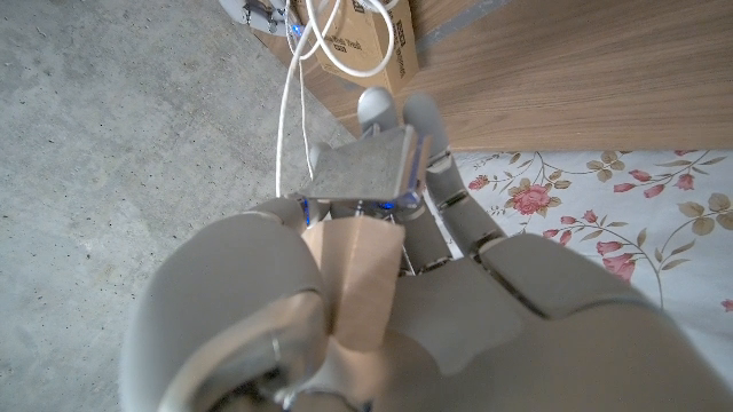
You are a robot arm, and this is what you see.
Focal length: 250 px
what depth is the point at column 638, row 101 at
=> 31.0 cm
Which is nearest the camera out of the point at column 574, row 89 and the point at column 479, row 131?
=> the point at column 574, row 89
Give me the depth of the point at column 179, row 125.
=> 72.6 cm
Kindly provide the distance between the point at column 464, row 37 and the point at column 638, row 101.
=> 22.6 cm
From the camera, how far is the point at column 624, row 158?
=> 37.5 cm
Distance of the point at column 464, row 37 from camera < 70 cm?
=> yes
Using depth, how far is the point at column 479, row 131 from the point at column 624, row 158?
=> 22.3 cm
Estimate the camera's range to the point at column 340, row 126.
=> 95.0 cm
